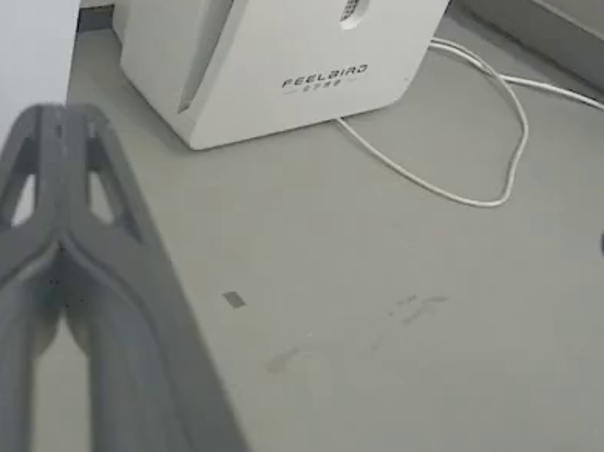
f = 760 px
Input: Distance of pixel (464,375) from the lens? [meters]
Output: About 0.852 m from the camera.
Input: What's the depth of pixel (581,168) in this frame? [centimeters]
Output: Its depth is about 119.6 cm.
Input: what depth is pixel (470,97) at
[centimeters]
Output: 126.9 cm, roughly.
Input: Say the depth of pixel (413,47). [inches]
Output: Roughly 41.3 in.
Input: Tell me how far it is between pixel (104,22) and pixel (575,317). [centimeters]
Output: About 73.4 cm.
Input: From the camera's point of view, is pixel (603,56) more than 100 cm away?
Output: yep
